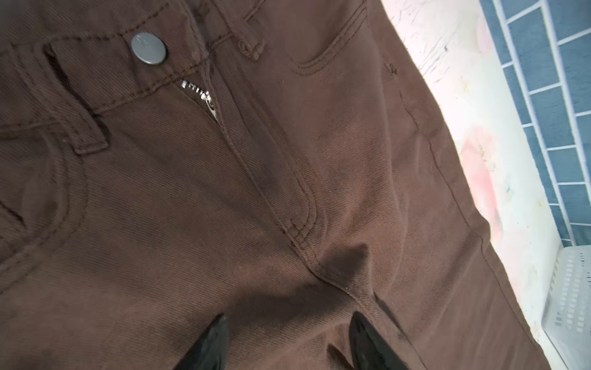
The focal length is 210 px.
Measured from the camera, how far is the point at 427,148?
25.3cm

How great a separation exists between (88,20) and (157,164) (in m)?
0.075

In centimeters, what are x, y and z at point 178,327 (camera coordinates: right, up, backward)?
(-6.7, -7.3, -12.7)

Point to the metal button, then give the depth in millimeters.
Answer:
(148,48), 119 millimeters

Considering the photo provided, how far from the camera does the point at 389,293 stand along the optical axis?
22.4 cm

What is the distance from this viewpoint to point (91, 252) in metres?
0.109

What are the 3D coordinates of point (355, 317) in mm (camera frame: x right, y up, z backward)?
(28, -46, -86)

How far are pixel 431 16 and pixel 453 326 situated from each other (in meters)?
0.384

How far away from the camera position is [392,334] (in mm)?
213

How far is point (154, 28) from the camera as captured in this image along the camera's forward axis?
122mm

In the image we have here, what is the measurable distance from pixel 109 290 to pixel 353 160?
7.31 inches

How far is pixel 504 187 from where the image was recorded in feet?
1.180

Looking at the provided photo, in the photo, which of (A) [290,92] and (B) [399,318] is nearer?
(A) [290,92]

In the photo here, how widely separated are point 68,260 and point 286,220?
4.82 inches

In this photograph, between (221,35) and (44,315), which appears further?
(221,35)

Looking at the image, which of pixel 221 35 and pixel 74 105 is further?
pixel 221 35

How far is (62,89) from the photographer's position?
104 millimetres

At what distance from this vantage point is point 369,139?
0.185 meters
